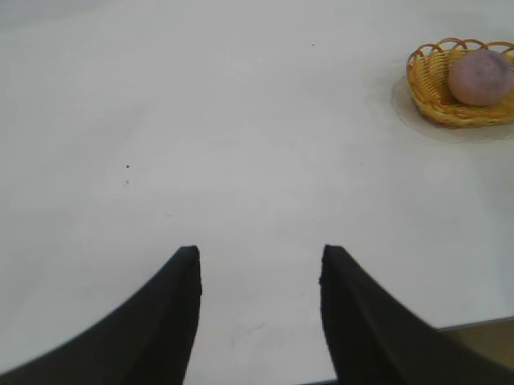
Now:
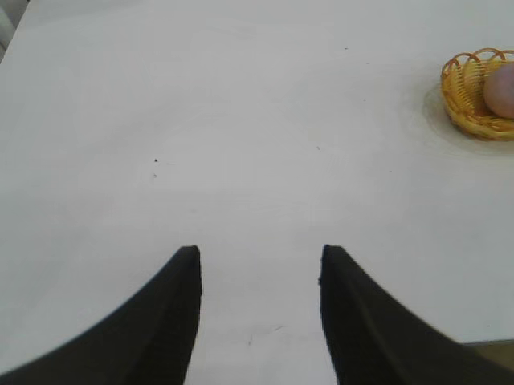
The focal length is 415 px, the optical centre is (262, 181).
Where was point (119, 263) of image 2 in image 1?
[95, 274]
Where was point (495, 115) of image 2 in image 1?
[461, 104]
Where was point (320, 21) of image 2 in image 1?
[286, 18]
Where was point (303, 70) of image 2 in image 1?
[271, 68]
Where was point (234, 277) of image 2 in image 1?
[215, 280]
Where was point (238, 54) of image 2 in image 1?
[206, 55]
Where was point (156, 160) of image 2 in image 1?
[127, 166]
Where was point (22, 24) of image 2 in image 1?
out of view
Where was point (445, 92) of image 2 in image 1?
[411, 83]
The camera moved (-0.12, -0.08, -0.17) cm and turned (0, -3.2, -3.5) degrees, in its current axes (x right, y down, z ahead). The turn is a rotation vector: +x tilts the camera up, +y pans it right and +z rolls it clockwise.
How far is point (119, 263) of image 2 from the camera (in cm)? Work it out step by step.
In image 1: (95, 274)
Lens distortion: small
Corrected for the turn = (95, 274) rotated by (0, 3.2, 3.5) degrees = (116, 263)
Disparity in x = 116 - 119 = -3 px, too small to triangulate
Depth by eye ≈ 35.6 cm
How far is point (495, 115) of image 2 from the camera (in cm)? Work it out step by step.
In image 1: (461, 104)
Lens distortion: small
Corrected for the turn = (461, 104) rotated by (0, 3.2, 3.5) degrees = (495, 115)
Disparity in x = 495 - 495 = 0 px, too small to triangulate
Depth by eye ≈ 45.3 cm
